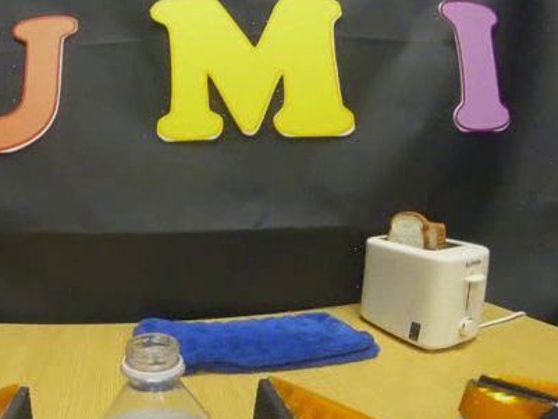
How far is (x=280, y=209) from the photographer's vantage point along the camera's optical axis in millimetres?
698

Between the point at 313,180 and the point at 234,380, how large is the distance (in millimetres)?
375

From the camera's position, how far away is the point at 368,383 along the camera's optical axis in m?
0.486

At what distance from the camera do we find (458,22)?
0.767m

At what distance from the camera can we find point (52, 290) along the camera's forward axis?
62.5 centimetres

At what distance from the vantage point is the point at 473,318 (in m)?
0.584

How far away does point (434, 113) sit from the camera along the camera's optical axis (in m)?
0.761

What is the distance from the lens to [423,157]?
0.764m

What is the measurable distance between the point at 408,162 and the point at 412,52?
22.8 centimetres

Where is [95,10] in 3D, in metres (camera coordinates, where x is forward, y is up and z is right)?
(0.640, 0.391, -0.287)

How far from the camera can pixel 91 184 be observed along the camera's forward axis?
2.061ft

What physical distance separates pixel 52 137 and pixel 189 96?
230 millimetres

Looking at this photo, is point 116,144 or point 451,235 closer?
point 116,144

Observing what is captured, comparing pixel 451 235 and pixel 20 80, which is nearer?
pixel 20 80

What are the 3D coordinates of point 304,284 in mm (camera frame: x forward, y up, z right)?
(740, -141, 46)

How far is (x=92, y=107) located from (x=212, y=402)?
0.516 m

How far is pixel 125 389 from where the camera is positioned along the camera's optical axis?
0.177 meters

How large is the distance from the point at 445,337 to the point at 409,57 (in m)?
0.527

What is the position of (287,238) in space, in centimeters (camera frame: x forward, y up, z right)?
(70.7, -5.2, 1.4)

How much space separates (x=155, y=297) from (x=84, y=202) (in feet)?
0.668
